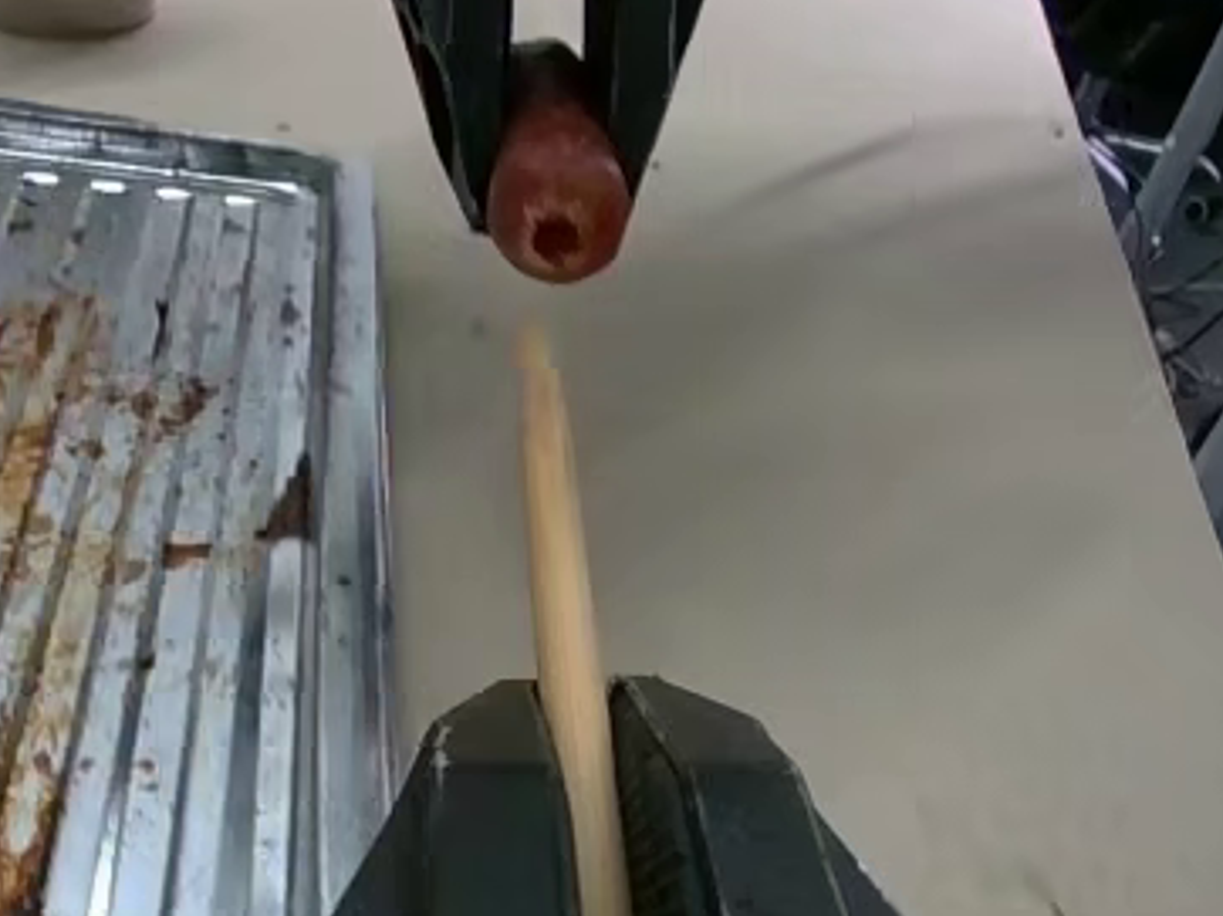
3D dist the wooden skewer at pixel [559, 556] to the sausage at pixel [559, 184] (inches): 2
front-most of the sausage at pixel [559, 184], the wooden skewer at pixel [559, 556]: wooden skewer
